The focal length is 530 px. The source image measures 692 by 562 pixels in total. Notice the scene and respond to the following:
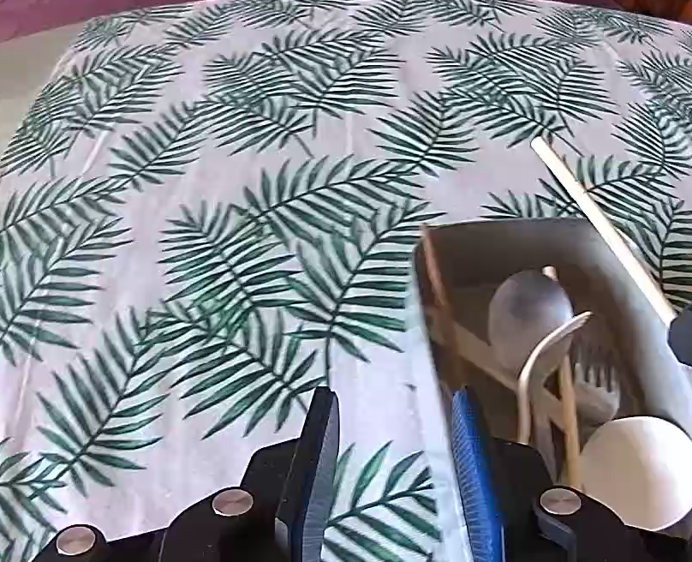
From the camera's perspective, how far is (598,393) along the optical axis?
0.23 m

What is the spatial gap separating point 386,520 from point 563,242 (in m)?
0.17

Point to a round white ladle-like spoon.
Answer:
(643, 473)

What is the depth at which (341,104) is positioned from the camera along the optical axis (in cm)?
40.8

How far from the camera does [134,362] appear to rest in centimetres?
26.9

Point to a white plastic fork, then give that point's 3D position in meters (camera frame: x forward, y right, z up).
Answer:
(596, 379), at (0.236, 0.122, -0.049)

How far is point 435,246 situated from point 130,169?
24.2 cm

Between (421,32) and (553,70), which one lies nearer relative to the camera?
(553,70)

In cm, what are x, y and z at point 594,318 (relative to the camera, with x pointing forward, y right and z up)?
(27.6, 14.1, -2.2)

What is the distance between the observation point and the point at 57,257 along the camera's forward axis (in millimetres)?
313

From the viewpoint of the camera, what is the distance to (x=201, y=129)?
392mm

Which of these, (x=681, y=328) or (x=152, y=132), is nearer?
(x=681, y=328)

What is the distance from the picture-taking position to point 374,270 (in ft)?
1.00

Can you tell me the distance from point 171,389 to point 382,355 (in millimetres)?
112

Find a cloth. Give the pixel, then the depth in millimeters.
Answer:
(193,237), 321 millimeters

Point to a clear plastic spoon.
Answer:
[527,301]

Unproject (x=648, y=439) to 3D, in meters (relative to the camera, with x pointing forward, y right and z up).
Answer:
(0.211, 0.141, -0.076)

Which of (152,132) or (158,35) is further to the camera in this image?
(158,35)

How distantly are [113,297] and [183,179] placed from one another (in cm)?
10.4

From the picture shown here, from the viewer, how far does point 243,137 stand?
383 millimetres

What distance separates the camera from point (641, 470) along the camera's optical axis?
0.21 m
